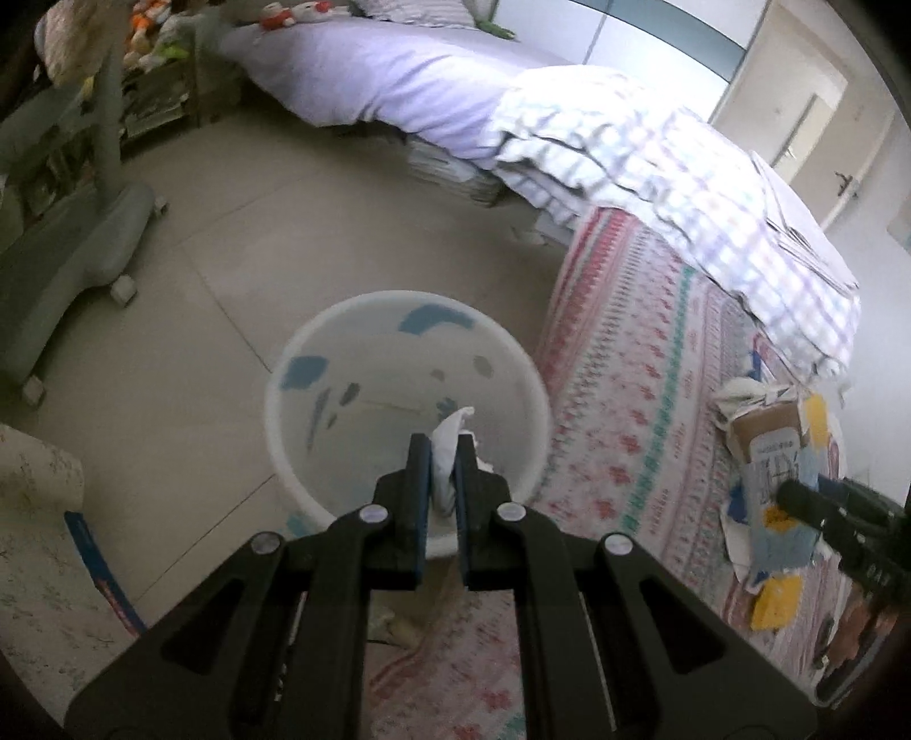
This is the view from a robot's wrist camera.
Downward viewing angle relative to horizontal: 57°
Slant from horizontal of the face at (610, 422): 0°
